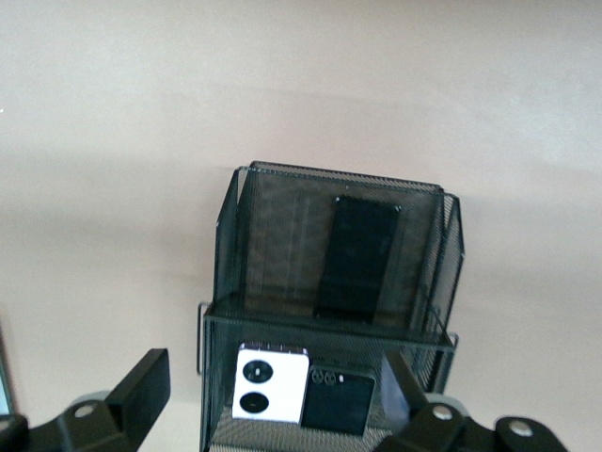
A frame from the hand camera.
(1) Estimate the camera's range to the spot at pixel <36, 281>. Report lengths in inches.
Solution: Depth: 20.7 inches.
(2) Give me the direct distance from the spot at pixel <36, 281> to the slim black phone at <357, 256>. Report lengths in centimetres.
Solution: Somewhere around 46.5 centimetres.
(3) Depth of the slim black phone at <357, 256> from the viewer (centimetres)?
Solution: Looks like 48.0 centimetres.
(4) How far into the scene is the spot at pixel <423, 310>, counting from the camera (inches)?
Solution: Depth: 17.7 inches.
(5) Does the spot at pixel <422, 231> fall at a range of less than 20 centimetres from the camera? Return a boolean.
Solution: false
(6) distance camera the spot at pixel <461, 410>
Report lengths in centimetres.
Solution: Looks like 11.1 centimetres.
